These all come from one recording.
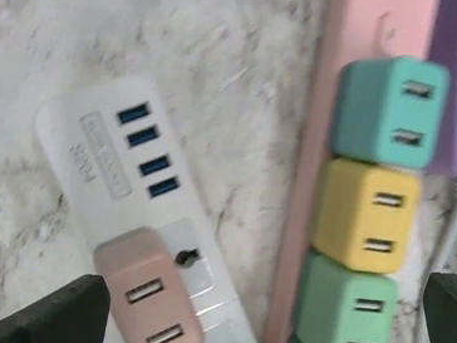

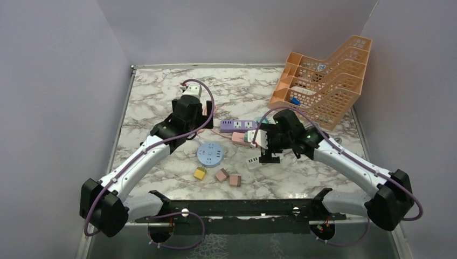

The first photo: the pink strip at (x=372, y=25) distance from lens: 9.5 inches
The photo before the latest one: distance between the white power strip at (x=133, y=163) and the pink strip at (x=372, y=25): 4.7 inches
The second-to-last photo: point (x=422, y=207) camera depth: 11.3 inches
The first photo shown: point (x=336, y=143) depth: 9.0 inches
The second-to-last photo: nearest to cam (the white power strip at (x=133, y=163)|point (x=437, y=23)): the white power strip at (x=133, y=163)
